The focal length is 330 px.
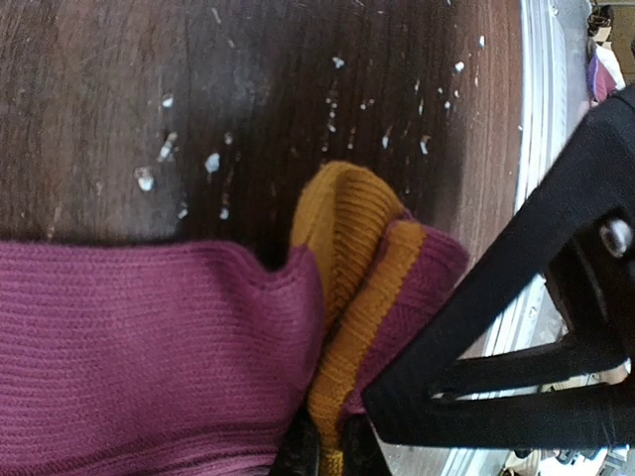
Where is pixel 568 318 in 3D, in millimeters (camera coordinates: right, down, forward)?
(78, 23, 87)

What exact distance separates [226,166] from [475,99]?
12.1 centimetres

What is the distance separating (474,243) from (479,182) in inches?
1.17

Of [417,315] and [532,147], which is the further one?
[532,147]

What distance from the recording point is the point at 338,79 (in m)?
0.083

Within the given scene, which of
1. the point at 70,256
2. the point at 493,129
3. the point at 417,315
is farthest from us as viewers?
the point at 493,129

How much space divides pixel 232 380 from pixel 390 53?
0.104m

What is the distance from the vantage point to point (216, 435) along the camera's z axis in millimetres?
70

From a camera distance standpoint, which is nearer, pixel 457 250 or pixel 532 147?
pixel 457 250

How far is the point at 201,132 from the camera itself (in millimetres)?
63

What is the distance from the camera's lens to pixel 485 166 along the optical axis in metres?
0.149

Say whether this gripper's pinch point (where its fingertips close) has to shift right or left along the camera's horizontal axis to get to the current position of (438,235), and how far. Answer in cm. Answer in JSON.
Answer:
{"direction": "right", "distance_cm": 2.8}

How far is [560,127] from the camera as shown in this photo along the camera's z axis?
0.237 metres

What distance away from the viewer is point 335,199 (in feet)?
0.273

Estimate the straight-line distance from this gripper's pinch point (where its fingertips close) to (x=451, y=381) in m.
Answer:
0.041

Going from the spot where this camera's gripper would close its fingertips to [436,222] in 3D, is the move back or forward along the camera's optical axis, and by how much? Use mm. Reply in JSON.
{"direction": "forward", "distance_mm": 33}

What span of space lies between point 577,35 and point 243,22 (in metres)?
0.494

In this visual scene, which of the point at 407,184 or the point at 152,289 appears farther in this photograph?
the point at 407,184

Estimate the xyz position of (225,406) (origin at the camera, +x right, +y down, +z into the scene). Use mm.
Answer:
(-24, 37, 70)

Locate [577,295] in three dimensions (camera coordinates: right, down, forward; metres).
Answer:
(0.079, 0.015, 0.084)

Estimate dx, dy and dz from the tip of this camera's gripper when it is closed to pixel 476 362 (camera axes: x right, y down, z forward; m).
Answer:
(0.048, -0.016, 0.004)

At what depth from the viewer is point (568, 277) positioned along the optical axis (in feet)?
0.280

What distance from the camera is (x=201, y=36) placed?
57 mm

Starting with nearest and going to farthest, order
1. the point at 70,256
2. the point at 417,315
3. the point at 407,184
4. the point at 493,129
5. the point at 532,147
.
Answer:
the point at 70,256 → the point at 417,315 → the point at 407,184 → the point at 493,129 → the point at 532,147

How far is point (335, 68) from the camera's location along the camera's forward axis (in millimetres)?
81

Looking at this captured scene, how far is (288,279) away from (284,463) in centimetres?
4.2

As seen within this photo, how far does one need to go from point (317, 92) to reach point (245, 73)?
2.0 cm
